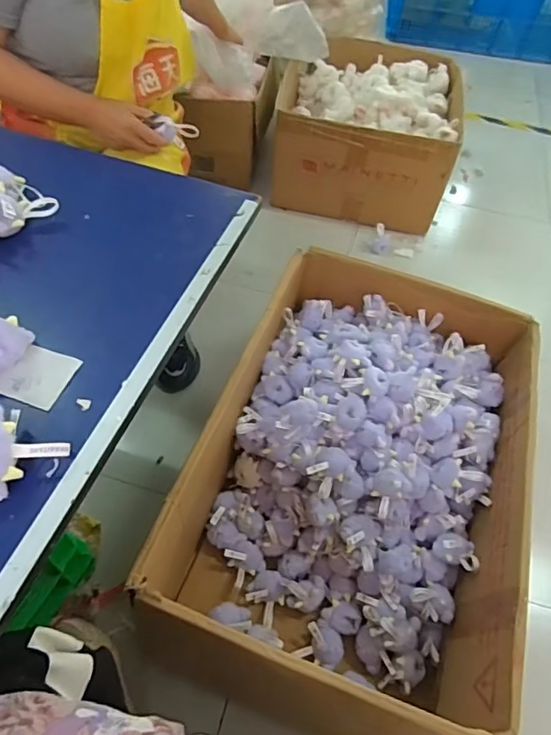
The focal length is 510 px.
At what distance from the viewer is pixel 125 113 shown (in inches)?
32.71

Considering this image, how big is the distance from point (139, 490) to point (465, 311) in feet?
2.395

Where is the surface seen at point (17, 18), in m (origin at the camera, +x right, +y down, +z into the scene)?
(-0.398, -0.538, 0.783)

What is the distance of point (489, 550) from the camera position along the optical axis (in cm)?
78.0

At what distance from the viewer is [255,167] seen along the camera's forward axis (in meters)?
1.536

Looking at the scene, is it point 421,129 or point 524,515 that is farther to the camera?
point 421,129

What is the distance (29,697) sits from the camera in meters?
0.316

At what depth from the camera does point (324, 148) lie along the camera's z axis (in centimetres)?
134.5

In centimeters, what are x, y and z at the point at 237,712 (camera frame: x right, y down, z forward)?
(-5.9, 52.9, 77.9)

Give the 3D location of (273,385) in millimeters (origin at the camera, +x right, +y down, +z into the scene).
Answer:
(-3, 34, 938)

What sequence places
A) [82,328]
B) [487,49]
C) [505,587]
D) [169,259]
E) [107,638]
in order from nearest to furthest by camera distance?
1. [82,328]
2. [169,259]
3. [505,587]
4. [107,638]
5. [487,49]

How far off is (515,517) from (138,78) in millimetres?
921

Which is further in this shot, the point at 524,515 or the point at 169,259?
the point at 524,515

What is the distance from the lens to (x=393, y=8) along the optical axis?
2139 mm

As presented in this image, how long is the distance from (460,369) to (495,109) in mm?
1422

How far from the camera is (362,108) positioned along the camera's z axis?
1.440 metres

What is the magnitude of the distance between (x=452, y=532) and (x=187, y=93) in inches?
46.82

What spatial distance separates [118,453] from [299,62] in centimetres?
126.6

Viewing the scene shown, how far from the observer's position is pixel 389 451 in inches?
34.07

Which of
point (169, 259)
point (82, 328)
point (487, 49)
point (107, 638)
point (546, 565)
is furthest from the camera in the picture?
point (487, 49)

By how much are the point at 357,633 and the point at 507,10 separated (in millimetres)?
2319

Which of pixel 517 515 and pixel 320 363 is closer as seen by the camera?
pixel 517 515

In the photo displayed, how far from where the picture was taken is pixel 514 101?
1843 mm
